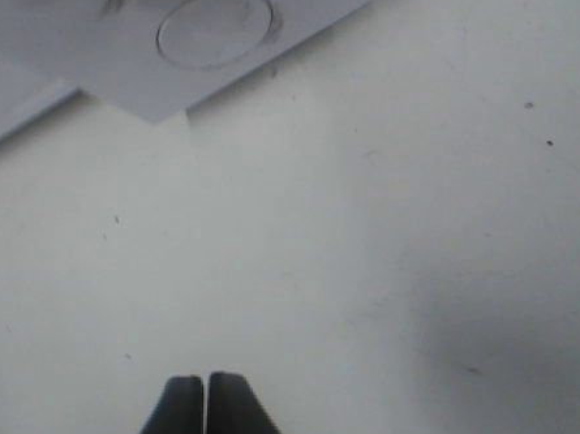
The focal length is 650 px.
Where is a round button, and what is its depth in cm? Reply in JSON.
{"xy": [214, 26], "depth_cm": 19.4}
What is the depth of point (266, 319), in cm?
22.3
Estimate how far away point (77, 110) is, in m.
0.29
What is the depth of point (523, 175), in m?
0.19
